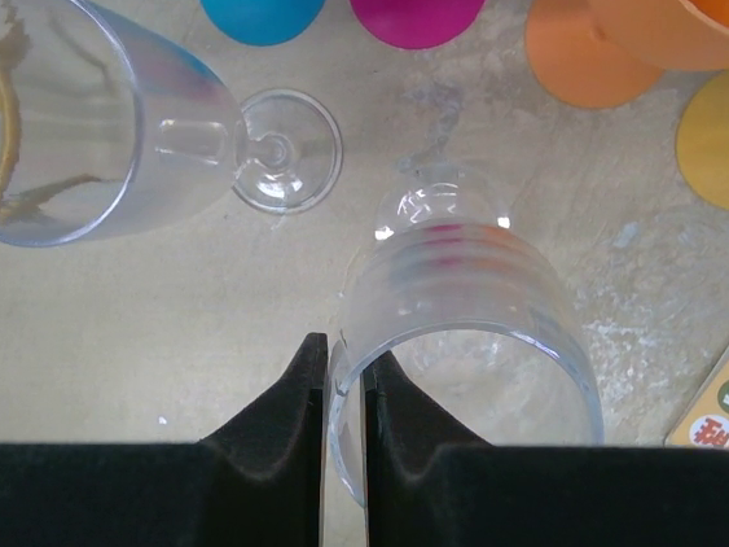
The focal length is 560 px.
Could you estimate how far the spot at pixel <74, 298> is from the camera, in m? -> 0.347 m
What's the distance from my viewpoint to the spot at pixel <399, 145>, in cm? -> 31.0 cm
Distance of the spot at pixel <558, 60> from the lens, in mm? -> 292 mm
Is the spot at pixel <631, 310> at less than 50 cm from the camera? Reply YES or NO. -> YES
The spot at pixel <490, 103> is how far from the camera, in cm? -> 30.1 cm
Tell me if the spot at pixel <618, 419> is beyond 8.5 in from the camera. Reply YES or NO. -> YES
